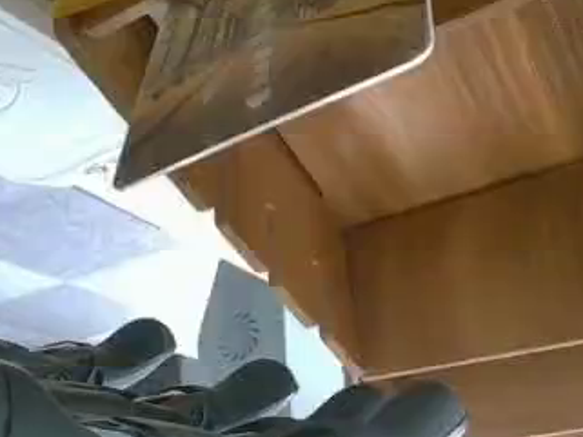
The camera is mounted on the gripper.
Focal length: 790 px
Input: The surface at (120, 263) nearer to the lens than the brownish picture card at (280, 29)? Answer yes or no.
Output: No
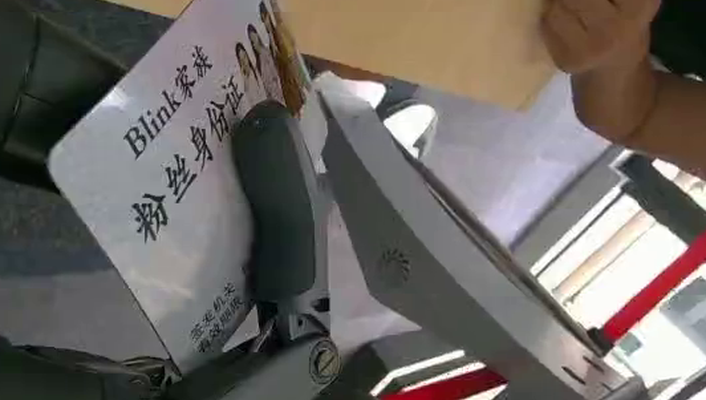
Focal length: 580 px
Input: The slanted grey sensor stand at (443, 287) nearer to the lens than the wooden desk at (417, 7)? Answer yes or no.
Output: No
